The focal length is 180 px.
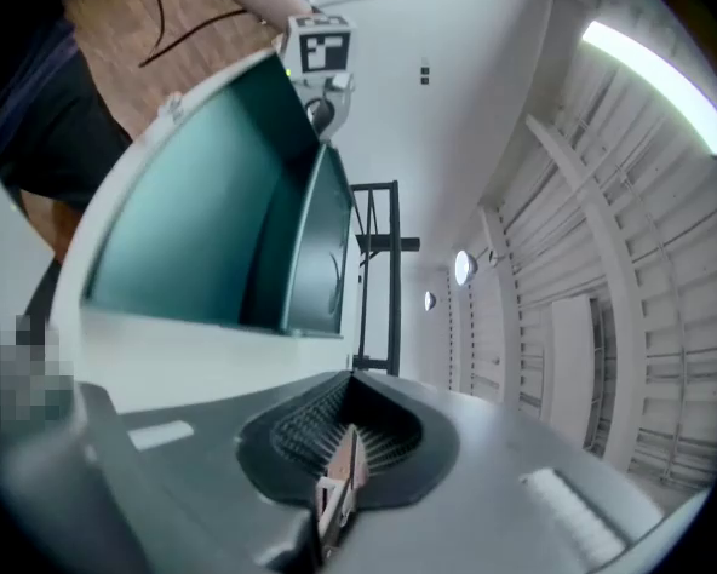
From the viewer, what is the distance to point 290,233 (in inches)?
6.58

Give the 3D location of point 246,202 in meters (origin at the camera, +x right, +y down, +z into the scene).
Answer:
(-0.119, -0.090, 0.167)

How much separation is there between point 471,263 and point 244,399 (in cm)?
246.8

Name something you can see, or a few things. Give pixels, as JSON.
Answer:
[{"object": "box", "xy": [189, 210]}]

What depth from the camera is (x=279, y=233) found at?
0.569ft

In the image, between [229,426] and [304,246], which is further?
[304,246]

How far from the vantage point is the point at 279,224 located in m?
0.18

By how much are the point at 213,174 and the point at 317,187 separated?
0.11 m

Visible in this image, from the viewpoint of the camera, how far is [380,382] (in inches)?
3.69

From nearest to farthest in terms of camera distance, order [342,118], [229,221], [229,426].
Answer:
[229,426]
[229,221]
[342,118]

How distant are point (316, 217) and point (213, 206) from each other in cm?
10.2

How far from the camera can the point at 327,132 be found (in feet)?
0.77

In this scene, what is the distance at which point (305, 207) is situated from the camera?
0.552 feet

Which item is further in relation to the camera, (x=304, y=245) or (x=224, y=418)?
(x=304, y=245)

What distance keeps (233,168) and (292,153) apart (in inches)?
3.61

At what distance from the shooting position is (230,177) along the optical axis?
14.3cm

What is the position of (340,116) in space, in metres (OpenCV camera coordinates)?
(-0.027, -0.261, 0.220)

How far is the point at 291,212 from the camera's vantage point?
17.5cm
